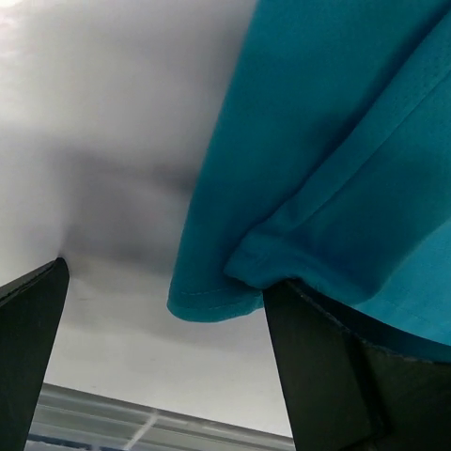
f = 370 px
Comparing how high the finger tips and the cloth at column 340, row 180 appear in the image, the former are lower.
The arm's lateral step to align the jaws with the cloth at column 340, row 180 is 6 cm right.
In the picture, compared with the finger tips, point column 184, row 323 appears lower.
